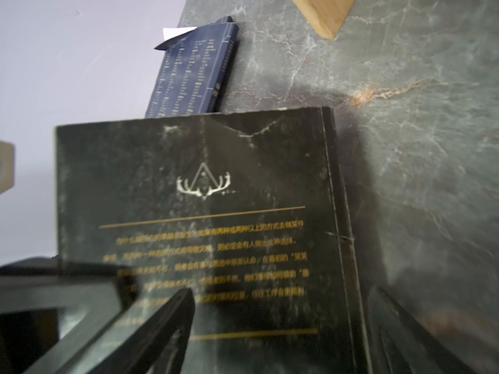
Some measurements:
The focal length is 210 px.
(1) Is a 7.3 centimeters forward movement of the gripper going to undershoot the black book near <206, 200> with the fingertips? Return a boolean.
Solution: false
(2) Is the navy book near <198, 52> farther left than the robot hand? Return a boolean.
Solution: true
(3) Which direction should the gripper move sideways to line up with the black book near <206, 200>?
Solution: left
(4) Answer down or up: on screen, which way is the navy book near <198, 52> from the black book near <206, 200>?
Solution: up
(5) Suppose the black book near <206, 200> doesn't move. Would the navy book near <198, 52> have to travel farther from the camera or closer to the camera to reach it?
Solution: closer
